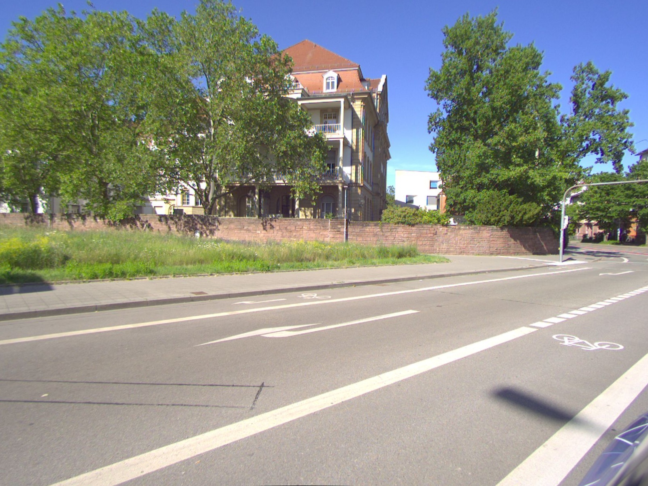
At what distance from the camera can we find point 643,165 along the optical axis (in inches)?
3007

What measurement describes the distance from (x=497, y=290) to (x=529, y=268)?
11.2 metres

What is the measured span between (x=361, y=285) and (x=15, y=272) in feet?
30.7

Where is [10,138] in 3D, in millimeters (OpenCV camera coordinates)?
(-25559, -8206, 31565)

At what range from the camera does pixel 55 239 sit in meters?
14.2

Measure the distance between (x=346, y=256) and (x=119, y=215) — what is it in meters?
21.6

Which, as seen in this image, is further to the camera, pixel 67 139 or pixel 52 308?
pixel 67 139

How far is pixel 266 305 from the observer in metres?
8.83

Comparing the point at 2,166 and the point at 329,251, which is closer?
the point at 329,251

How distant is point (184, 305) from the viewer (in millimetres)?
8495

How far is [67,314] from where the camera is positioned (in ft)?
24.2

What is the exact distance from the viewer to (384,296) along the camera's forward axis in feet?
34.5

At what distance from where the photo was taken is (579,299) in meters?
10.6

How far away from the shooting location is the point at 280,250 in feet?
55.1

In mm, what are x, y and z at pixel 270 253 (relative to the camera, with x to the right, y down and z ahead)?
(-2236, 421, 16749)

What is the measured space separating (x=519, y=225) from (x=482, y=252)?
4.38 m

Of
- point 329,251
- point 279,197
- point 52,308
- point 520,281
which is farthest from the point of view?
point 279,197

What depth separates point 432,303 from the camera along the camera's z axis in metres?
9.36

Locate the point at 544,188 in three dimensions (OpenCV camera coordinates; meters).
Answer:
(17.54, -4.19, 32.86)

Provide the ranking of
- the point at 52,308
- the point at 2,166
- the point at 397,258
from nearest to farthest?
1. the point at 52,308
2. the point at 397,258
3. the point at 2,166

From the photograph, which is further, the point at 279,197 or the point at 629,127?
the point at 279,197

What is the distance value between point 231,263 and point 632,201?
87.5 m

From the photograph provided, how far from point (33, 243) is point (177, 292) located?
543 centimetres
